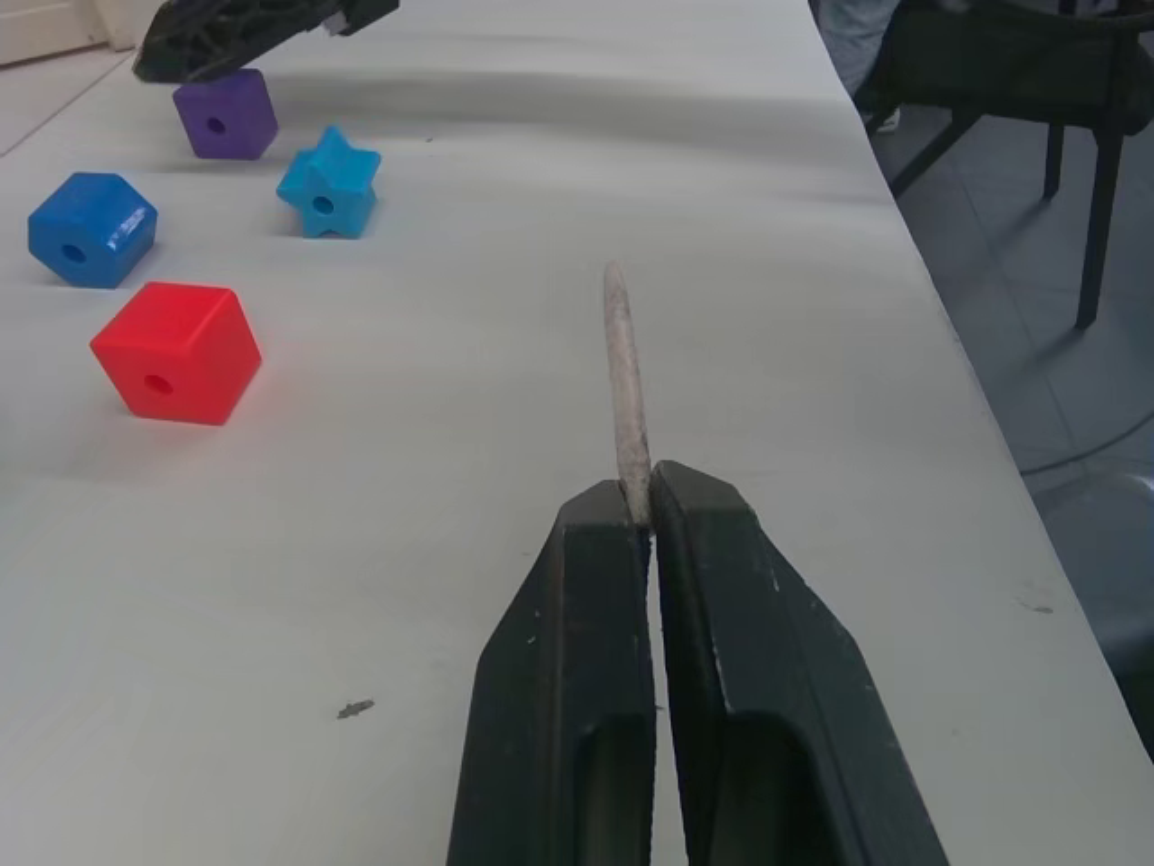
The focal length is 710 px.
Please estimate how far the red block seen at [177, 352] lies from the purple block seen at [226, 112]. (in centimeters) 16.0
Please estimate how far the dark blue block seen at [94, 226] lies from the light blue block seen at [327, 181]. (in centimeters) 7.7
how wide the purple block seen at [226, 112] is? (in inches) 1.4
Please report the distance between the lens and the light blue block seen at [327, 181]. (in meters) 0.253
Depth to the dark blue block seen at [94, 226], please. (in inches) 9.2
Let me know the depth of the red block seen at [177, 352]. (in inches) 7.4
